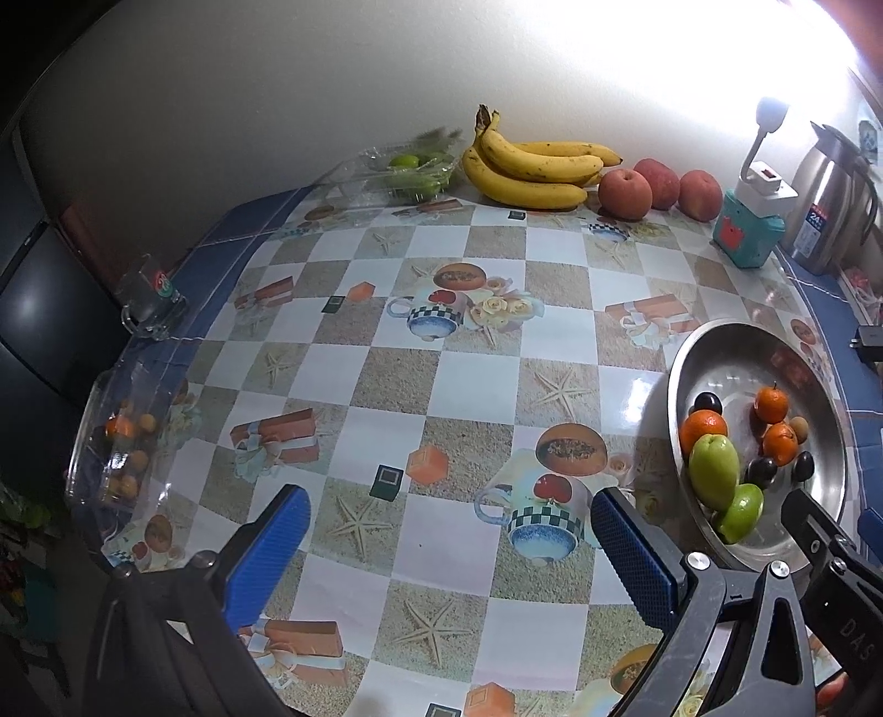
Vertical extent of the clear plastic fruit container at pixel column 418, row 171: 53 millimeters
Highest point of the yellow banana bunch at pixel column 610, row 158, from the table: 72 millimeters
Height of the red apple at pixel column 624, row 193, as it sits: 59 millimeters
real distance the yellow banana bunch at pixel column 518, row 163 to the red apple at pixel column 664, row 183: 214 millimeters
